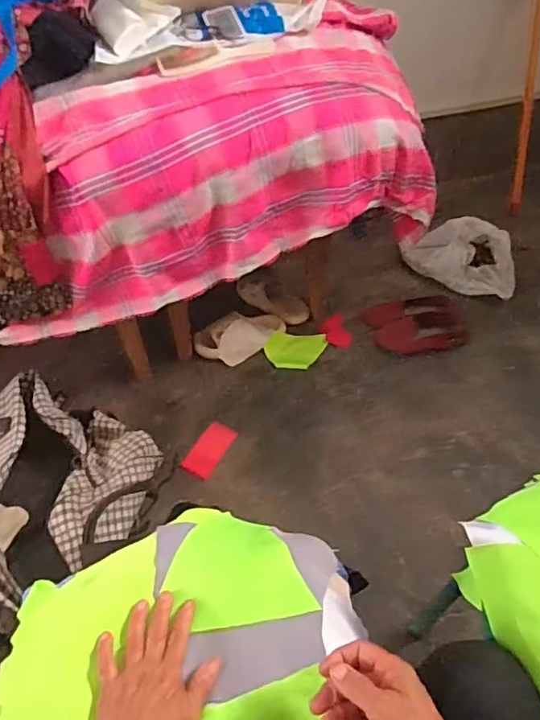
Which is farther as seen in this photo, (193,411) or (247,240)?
(193,411)

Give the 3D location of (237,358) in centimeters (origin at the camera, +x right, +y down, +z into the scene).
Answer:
(-8.0, -0.5, 137.5)

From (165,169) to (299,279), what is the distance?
64.8 cm

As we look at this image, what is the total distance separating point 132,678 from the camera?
548 mm

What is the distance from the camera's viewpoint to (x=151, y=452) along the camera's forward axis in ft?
3.738

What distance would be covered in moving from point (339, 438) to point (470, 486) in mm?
279

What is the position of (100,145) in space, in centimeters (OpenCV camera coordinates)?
(-26.4, -33.7, 87.5)

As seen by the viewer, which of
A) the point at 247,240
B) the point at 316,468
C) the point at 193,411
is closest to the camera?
the point at 247,240

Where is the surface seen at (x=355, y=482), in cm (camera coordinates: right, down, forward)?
(17.4, 24.8, 112.6)

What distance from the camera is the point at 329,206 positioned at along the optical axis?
1.026 m

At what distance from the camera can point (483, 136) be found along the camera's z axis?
184.6 cm

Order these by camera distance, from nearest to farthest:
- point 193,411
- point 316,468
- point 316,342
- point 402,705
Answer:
point 402,705 < point 316,468 < point 193,411 < point 316,342

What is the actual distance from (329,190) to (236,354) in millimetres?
516

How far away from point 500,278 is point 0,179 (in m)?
1.309

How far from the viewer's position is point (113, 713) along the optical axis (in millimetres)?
517

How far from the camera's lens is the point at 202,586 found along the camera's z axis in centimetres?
62.7

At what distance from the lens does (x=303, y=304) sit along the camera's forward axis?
1.511 m

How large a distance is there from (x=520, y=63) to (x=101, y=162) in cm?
137.5

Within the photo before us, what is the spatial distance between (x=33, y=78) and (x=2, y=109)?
0.234 feet

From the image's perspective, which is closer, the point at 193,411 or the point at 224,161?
the point at 224,161

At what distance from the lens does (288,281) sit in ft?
4.861

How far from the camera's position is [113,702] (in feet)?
1.737

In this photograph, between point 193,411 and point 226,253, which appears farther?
point 193,411
